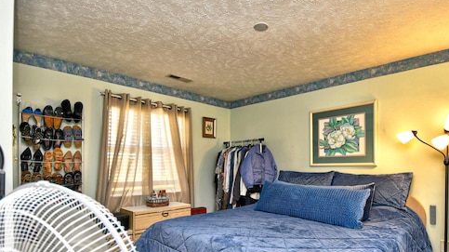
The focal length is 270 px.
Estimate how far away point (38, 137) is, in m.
2.65
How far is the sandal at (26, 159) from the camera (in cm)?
258.2
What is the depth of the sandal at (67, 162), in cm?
284.9
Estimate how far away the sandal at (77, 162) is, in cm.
293.2
